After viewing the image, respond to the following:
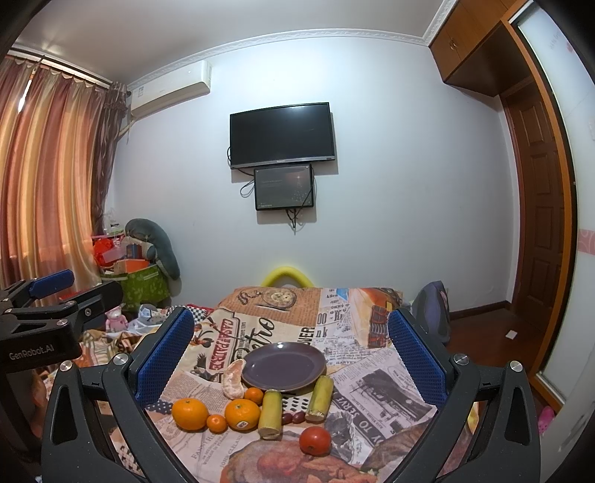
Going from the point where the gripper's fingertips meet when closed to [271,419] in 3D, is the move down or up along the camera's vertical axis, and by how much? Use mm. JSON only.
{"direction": "down", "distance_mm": 237}

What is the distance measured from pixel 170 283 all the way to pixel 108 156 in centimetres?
138.3

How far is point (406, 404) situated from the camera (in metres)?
0.316

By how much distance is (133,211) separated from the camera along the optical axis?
68.22 inches

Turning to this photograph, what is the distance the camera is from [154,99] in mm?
1437

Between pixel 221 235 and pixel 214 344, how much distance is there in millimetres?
1195

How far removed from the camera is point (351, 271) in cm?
159.1

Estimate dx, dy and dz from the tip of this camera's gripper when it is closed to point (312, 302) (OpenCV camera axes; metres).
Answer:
(0.078, 0.173, 0.706)

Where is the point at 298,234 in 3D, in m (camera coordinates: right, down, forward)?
(0.052, -0.080, 1.604)

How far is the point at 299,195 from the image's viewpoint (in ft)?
4.887

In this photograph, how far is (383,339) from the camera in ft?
1.842

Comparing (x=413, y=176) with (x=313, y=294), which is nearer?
(x=313, y=294)

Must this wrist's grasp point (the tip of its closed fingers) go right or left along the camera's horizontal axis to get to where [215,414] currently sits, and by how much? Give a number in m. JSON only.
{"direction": "left", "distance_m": 0.130}

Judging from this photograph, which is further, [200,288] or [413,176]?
[200,288]

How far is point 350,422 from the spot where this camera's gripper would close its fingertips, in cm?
33.9

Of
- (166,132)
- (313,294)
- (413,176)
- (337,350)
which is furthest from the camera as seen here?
(166,132)

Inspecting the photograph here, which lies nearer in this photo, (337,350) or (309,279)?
(337,350)

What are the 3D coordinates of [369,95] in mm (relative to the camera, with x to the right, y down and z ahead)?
(588, -1137, 1389)

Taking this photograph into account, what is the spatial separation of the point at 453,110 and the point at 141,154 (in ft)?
9.051

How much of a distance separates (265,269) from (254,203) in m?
0.484

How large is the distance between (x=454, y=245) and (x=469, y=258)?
205 mm

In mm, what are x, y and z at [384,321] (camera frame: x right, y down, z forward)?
(294, 237, 654)

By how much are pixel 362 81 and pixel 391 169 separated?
744mm

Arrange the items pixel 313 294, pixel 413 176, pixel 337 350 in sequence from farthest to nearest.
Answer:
pixel 413 176, pixel 313 294, pixel 337 350

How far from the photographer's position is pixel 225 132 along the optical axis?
1.560 meters

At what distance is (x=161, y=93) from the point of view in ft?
4.674

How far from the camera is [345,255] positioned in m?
1.581
